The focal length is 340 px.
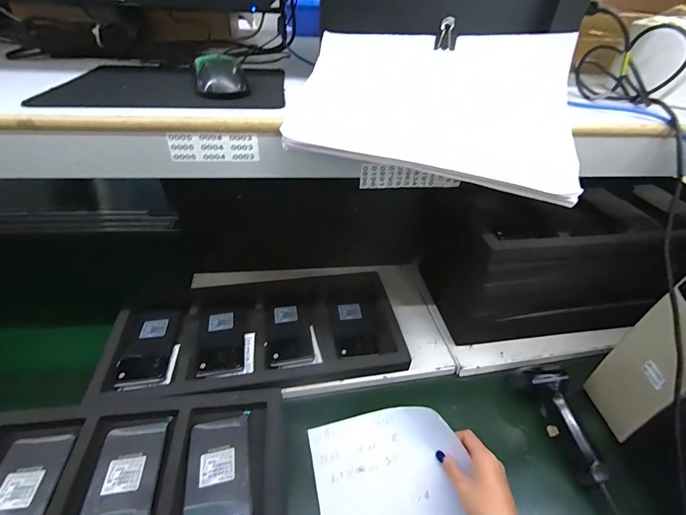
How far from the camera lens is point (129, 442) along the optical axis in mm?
430

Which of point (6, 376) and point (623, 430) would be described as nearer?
point (623, 430)

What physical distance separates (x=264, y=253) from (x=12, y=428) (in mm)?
544

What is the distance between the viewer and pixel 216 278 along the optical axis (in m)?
0.72

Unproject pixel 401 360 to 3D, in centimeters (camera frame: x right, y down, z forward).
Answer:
(9.7, 16.9, 55.3)

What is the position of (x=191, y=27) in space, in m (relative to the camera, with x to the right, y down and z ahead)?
(-0.264, -0.401, 0.588)

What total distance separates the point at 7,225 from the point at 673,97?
1.36 metres

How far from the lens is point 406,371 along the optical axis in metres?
0.56

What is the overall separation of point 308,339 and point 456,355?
262 millimetres

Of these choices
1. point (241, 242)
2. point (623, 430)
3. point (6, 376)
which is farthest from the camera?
point (241, 242)

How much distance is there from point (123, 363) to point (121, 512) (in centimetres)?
20.7

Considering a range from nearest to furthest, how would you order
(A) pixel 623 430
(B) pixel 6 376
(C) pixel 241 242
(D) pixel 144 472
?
(D) pixel 144 472 < (A) pixel 623 430 < (B) pixel 6 376 < (C) pixel 241 242

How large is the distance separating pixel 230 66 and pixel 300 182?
452 millimetres

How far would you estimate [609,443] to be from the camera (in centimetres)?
50.7

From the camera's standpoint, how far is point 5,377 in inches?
22.77

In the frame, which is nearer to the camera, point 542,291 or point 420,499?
point 420,499

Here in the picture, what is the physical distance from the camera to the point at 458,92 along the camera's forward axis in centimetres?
39.9

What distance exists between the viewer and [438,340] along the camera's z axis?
0.62 metres

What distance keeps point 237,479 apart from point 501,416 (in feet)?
1.33

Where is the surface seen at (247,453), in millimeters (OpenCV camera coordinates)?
(-121, 250, 430)

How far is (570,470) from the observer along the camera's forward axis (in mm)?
490

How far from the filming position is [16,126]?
1.027 feet

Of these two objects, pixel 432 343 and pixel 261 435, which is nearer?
pixel 261 435
